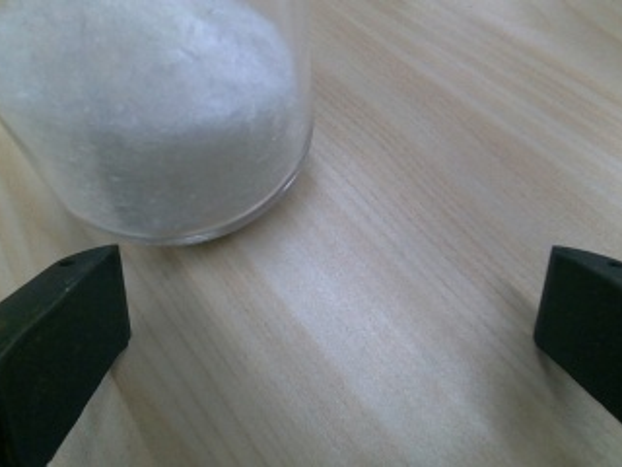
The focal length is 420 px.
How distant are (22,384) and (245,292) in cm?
8.5

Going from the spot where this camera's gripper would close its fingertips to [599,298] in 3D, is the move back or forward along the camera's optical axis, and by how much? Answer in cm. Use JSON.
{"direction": "back", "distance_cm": 2.8}

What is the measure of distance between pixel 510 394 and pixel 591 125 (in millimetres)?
125

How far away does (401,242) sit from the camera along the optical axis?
6.18 inches

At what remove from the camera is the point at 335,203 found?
0.16 m

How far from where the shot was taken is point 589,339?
88mm

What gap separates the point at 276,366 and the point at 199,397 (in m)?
0.03

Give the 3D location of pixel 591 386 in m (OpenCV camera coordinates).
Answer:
(0.058, 0.031, 0.089)

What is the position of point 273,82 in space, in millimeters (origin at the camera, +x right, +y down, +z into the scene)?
(-10, -40, 112)

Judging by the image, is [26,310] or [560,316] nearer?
[26,310]

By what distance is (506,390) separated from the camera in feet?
0.44

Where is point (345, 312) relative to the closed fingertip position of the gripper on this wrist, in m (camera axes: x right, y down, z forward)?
(0.008, 0.018, 0.031)

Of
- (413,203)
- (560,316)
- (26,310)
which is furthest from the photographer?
(413,203)

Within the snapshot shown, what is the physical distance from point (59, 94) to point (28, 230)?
3.41 inches

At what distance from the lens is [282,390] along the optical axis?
13.1cm

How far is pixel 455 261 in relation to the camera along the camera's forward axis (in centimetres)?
15.4

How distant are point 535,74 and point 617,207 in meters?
0.07

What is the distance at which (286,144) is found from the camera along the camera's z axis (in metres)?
0.13

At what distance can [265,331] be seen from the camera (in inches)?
5.48

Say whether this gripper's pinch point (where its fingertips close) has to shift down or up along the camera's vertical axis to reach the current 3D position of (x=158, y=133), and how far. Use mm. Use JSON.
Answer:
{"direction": "up", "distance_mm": 33}

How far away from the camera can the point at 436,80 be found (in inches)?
7.74

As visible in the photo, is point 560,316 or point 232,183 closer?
point 560,316

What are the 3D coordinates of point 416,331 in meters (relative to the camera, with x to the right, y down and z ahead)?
(0.035, 0.033, 0.141)

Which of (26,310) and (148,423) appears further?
(148,423)

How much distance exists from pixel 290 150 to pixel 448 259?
69 mm

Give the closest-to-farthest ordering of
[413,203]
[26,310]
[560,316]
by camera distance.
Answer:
[26,310] → [560,316] → [413,203]

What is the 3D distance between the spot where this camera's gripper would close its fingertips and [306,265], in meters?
0.04
